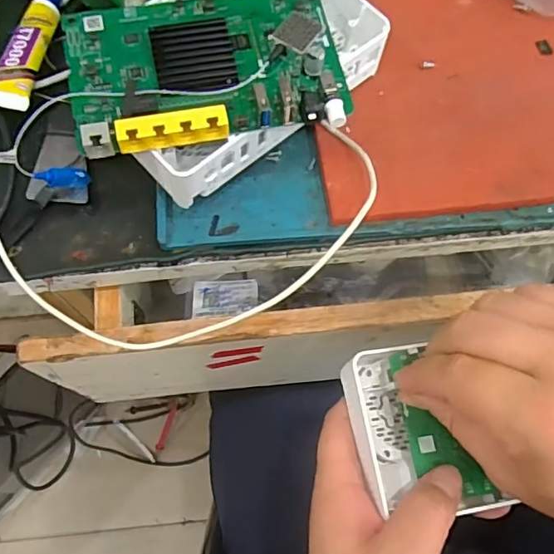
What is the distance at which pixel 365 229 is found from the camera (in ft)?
1.070

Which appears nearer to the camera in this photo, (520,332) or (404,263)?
(520,332)

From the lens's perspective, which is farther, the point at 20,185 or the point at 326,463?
the point at 20,185

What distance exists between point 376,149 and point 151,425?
839 millimetres

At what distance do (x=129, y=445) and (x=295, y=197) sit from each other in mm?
828

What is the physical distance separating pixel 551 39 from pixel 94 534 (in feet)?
3.310

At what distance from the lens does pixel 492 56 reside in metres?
0.369

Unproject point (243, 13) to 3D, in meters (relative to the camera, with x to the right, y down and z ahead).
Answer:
(-0.019, -0.151, 0.324)

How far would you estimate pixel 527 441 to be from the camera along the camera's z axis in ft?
0.688

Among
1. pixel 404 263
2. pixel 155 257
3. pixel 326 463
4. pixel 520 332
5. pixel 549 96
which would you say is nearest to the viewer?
pixel 520 332

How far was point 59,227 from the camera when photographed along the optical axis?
0.328m

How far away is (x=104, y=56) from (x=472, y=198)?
226mm

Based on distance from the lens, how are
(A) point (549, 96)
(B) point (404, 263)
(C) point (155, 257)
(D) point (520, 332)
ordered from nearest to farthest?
(D) point (520, 332)
(C) point (155, 257)
(A) point (549, 96)
(B) point (404, 263)

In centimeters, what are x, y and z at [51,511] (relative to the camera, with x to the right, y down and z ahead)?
(-42.5, 44.1, 97.9)

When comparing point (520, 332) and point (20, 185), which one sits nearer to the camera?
point (520, 332)

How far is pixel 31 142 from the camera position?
347 millimetres

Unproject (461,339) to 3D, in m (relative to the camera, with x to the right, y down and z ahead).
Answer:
(0.082, 0.028, 0.243)

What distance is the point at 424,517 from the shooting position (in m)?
0.242

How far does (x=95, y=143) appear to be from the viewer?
27.3cm

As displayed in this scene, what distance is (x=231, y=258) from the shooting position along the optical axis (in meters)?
0.329

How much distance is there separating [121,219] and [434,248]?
19.5cm

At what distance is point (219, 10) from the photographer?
32.5cm
